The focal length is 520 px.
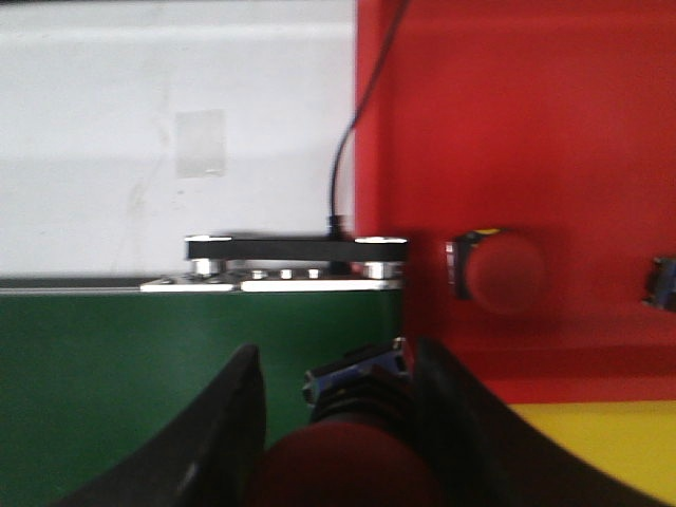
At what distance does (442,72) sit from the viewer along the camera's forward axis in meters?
0.317

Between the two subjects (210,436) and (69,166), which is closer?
(210,436)

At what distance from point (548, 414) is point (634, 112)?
0.612 ft

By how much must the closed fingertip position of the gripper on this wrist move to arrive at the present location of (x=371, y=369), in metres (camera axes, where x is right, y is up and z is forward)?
(0.008, -0.006, 0.040)

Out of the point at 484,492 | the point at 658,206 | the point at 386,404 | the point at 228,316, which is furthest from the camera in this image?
the point at 658,206

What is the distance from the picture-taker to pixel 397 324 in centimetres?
25.3

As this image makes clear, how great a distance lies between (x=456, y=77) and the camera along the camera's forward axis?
1.037ft

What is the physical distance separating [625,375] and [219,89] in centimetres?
28.7

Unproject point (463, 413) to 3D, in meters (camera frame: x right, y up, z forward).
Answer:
(0.020, -0.027, 0.082)

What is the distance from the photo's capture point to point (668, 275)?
28.9cm

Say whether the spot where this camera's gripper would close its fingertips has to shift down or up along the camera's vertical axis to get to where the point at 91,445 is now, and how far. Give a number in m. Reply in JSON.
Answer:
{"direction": "down", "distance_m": 0.068}

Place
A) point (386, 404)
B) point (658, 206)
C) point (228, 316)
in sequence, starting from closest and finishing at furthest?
point (386, 404), point (228, 316), point (658, 206)

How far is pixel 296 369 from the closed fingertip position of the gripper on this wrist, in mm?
140

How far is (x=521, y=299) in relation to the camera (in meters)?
0.239

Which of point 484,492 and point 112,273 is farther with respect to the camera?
point 112,273

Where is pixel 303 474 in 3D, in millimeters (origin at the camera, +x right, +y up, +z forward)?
(-6, -42, 93)

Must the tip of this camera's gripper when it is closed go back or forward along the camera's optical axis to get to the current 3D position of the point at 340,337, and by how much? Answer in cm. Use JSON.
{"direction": "forward", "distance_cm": 13.4}

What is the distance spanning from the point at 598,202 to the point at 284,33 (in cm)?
21.5

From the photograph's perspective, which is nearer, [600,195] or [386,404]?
[386,404]

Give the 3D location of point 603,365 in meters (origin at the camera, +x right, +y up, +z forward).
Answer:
(0.152, -0.070, 0.296)

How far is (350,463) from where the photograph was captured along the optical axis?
97 mm

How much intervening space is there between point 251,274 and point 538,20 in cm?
22.7

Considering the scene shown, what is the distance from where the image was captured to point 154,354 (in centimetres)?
25.5

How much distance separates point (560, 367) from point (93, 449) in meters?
0.251

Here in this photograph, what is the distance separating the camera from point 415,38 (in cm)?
31.7

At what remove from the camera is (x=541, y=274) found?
239 mm

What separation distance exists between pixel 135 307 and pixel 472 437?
0.700 feet
